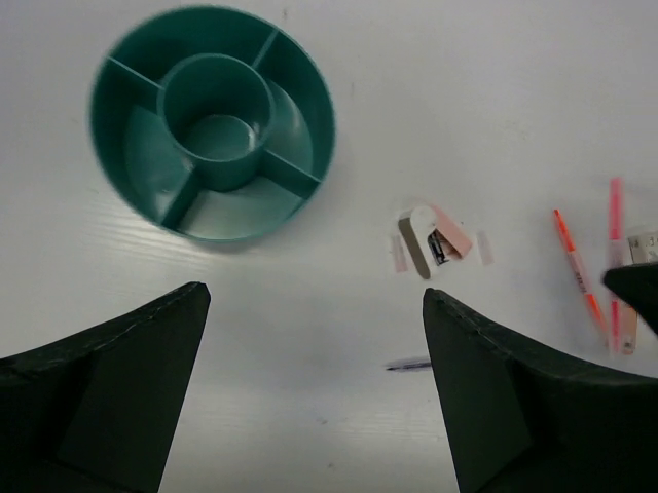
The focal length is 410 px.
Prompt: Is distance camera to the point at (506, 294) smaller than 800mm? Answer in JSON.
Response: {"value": true}

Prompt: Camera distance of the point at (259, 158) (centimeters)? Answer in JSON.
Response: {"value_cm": 26.5}

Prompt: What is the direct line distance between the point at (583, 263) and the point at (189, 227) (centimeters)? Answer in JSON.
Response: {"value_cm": 38.8}

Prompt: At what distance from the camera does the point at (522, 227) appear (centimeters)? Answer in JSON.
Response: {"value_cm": 40.2}

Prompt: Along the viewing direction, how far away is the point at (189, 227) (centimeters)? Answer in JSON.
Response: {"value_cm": 31.1}

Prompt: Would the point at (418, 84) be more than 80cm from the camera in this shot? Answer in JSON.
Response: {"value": false}

